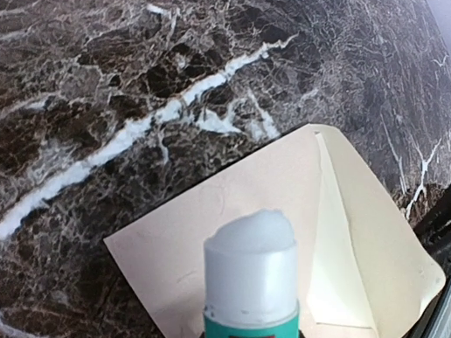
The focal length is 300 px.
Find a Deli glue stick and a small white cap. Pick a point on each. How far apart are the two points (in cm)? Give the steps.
Deli glue stick: pixel (251, 309), depth ≈ 5.7 cm
Small white cap: pixel (251, 252), depth ≈ 5.7 cm
Gap in the image plane ≈ 1.2 cm
Depth gap = 5.7 - 5.7 = 0.0 cm
Distance = sqrt(gap in the image plane^2 + depth gap^2) = sqrt(1.2^2 + 0.0^2) = 1.2 cm
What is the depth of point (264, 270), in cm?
5.7
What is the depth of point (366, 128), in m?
0.19
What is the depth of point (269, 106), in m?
0.14
